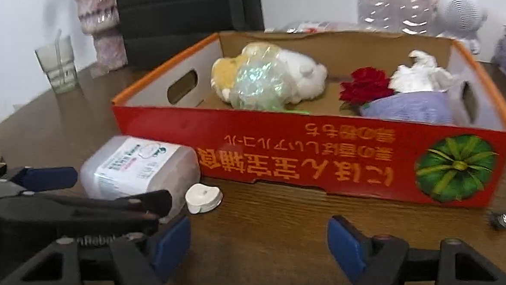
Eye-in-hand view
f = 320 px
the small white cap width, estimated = 0.030 m
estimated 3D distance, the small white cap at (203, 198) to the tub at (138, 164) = 0.058 m
